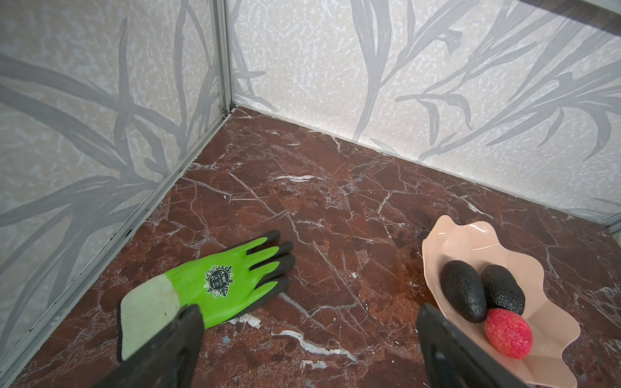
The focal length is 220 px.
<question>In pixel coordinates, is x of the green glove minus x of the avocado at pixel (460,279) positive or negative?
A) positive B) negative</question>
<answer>B) negative</answer>
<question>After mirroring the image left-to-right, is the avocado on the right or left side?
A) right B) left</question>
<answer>B) left</answer>
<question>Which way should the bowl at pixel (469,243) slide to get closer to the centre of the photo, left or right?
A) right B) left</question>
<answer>B) left</answer>
